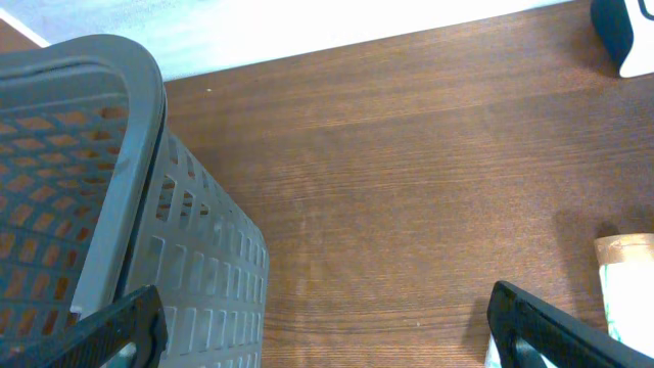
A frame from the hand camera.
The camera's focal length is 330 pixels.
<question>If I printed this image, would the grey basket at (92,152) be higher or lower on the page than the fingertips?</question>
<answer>higher</answer>
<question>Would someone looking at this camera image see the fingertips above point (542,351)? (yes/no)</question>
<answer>yes</answer>
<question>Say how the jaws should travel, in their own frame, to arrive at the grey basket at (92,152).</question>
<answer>left by 0.221 m, down by 0.036 m and forward by 0.219 m</answer>
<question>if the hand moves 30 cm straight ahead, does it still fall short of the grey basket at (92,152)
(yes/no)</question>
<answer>no</answer>
